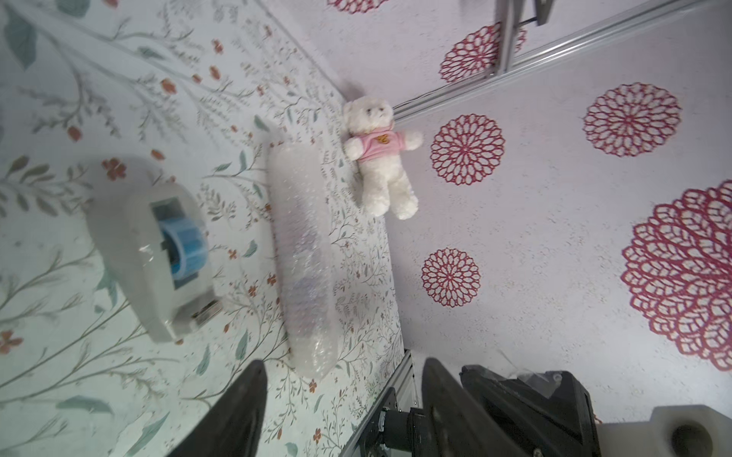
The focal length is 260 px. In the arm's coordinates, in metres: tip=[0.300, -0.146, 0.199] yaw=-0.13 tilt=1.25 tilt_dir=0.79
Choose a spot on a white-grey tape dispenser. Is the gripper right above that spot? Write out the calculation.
White-grey tape dispenser: pixel (158, 253)
Where the gripper would land: (115, 356)
Error right in the image ≈ -0.008 m, after correcting for the viewing angle (in raw pixels, the point is right of the landing spot)
Error up in the image ≈ 0.062 m
Image right, in the arm's axes = (cos(yaw), sin(yaw)) = (cos(-0.13), sin(-0.13)) = (0.992, -0.130)
Image up, in the arm's axes = (-sin(yaw), cos(yaw)) = (0.130, 0.992)
Move = error right * image right + error up * image up = -0.008 * (0.992, -0.130) + 0.062 * (0.130, 0.992) = (0.000, 0.063) m
Goal = tip + move = (0.300, -0.146) + (0.000, 0.063) = (0.300, -0.083) m
Distance to move = sqrt(0.000^2 + 0.063^2) = 0.063 m
Lined up (within 0.02 m)? 0.063 >= 0.02, so no
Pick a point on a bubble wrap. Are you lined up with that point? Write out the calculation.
Bubble wrap: pixel (303, 258)
Where the gripper would land: (115, 356)
Error right in the image ≈ 0.151 m
Error up in the image ≈ 0.098 m
Image right, in the arm's axes = (cos(yaw), sin(yaw)) = (cos(-0.13), sin(-0.13)) = (0.992, -0.130)
Image up, in the arm's axes = (-sin(yaw), cos(yaw)) = (0.130, 0.992)
Move = error right * image right + error up * image up = 0.151 * (0.992, -0.130) + 0.098 * (0.130, 0.992) = (0.163, 0.078) m
Goal = tip + move = (0.300, -0.146) + (0.163, 0.078) = (0.463, -0.068) m
Distance to move = sqrt(0.163^2 + 0.078^2) = 0.181 m
Lined up (within 0.02 m)? 0.181 >= 0.02, so no
